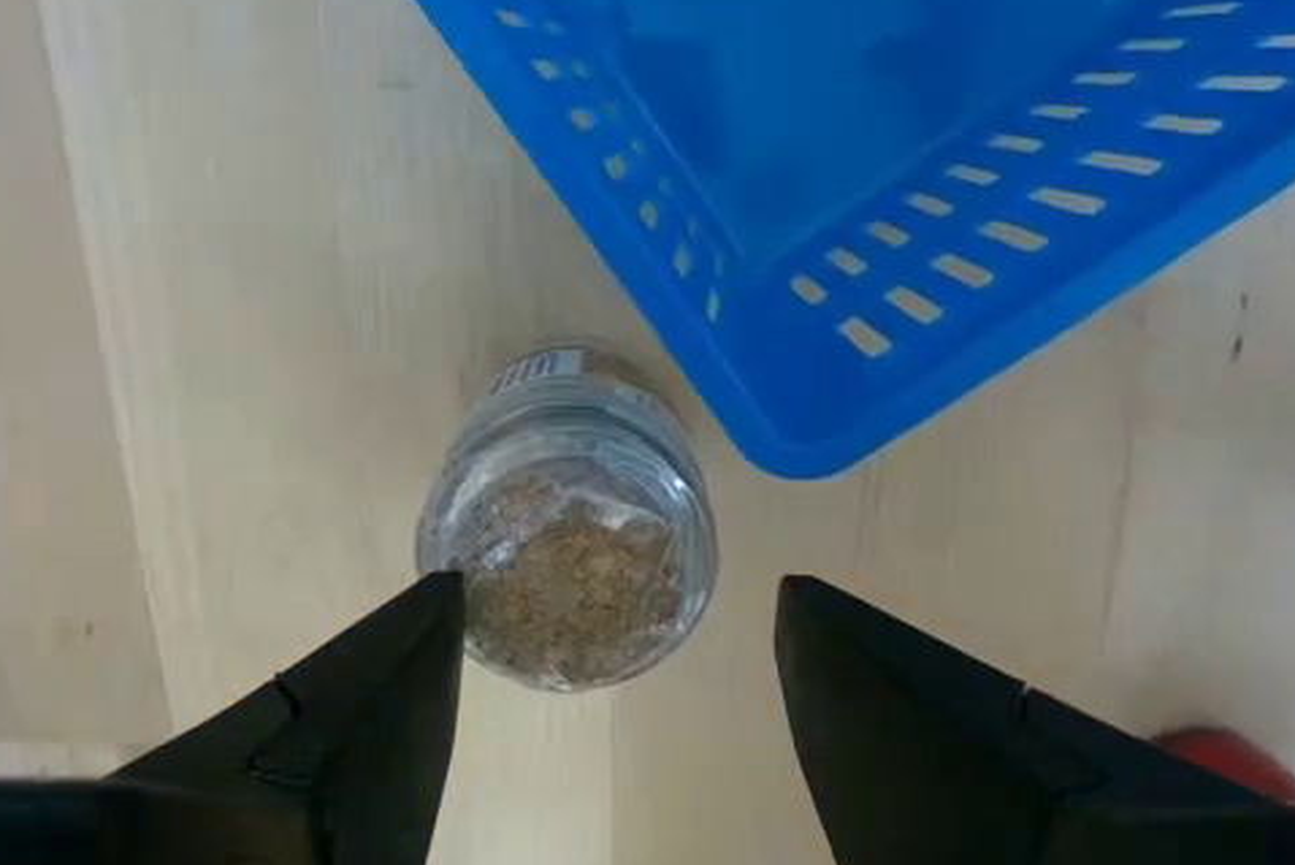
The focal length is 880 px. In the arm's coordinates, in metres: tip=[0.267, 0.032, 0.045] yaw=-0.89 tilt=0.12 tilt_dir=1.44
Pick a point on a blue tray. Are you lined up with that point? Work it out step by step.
Blue tray: at (963, 207)
Going straight down, the gripper lands at: (617, 612)
Gap right in the image ≈ 0.047 m
Gap up in the image ≈ 0.049 m
Image right, in the arm's axes = (cos(yaw), sin(yaw)) = (cos(-0.89), sin(-0.89)) = (0.629, -0.777)
Image up, in the arm's axes = (-sin(yaw), cos(yaw)) = (0.777, 0.629)
Move = gap right · image right + gap up · image up = 0.047 · (0.629, -0.777) + 0.049 · (0.777, 0.629) = (0.068, -0.006) m
Goal = tip + move = (0.267, 0.032) + (0.068, -0.006) = (0.335, 0.026) m
Distance to move = √(0.068² + (-0.006)²) = 0.068 m
Lined up (within 0.02 m)? 0.068 ≥ 0.02, so no
